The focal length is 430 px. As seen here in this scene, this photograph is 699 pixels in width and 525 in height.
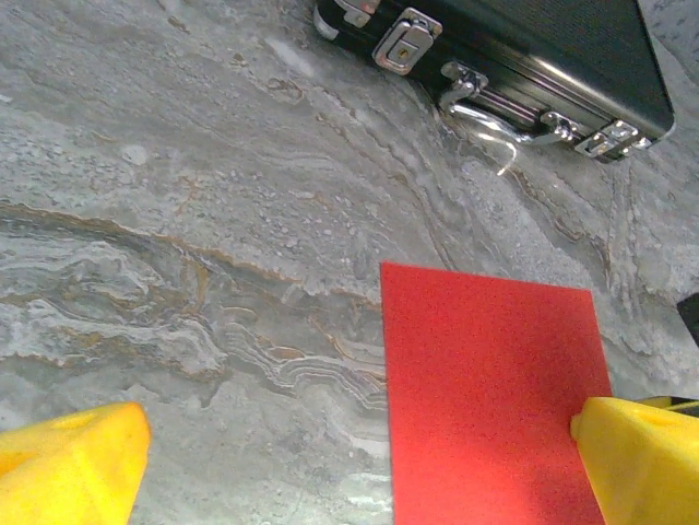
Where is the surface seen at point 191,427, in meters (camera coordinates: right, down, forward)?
(-0.067, 0.067, 0.175)

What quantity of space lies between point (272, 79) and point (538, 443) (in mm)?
272

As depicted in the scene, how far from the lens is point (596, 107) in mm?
314

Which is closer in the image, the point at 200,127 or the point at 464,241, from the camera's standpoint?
the point at 200,127

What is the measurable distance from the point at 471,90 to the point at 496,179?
0.237ft

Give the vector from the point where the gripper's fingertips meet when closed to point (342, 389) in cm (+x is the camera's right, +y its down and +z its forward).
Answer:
(-0.7, 2.8, 11.9)

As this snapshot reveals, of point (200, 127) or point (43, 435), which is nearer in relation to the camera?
point (43, 435)

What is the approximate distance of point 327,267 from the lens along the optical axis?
228 millimetres

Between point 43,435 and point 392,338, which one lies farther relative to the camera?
point 392,338

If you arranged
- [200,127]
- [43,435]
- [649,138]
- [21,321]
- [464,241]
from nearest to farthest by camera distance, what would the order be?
[43,435] → [21,321] → [200,127] → [464,241] → [649,138]

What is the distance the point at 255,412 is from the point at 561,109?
29.5 centimetres

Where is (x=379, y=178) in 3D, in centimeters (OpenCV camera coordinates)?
(1.5, -5.2, 26.3)

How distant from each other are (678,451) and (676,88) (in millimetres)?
683

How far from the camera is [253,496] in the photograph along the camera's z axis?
0.586 feet

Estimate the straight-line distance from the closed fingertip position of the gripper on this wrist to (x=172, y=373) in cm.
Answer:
11.5

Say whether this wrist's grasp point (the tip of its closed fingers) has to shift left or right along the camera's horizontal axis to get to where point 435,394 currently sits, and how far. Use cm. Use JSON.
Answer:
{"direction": "right", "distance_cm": 4.3}

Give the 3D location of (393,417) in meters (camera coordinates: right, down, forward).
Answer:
(0.020, 0.079, 0.221)

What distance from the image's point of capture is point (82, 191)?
7.11 inches

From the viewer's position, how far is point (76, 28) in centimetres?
19.9

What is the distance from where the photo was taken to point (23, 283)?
0.16 meters

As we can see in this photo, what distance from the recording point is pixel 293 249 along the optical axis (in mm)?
221

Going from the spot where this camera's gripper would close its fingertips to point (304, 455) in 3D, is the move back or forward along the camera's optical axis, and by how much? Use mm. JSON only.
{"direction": "forward", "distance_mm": 101}

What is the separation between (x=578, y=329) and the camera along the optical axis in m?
0.32

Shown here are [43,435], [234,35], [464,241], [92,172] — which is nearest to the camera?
[43,435]

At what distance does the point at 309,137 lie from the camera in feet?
0.81

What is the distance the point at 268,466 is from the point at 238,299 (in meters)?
0.07

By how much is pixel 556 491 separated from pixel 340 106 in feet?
0.89
